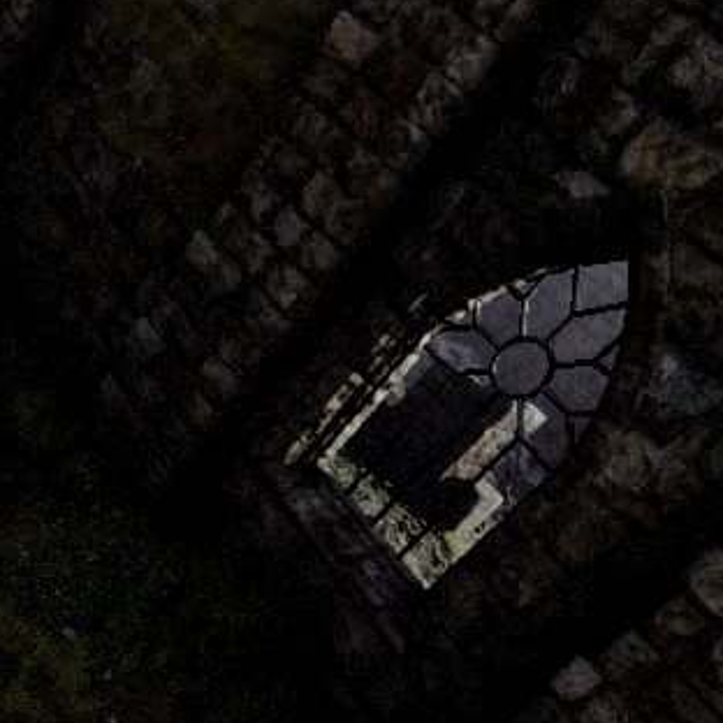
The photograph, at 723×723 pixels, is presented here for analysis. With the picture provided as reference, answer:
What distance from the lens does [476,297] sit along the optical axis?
6.00 meters

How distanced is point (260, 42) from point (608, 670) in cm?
590

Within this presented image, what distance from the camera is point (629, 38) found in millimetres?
5512

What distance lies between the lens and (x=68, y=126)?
8529mm

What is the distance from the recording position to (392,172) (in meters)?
5.85

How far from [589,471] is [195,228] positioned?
4.29 metres

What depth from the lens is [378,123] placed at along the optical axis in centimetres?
599

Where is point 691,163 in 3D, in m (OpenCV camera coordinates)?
(1.93, -1.11, 5.14)

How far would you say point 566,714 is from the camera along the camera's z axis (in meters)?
4.41

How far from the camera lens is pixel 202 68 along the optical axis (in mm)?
7563

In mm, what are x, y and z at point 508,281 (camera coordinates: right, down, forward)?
(1029, -514, 5898)

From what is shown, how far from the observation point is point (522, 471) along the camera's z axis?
17.0 m

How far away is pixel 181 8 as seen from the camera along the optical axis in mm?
7852

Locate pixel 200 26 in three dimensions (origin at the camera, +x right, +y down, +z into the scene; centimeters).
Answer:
(-161, -308, 767)
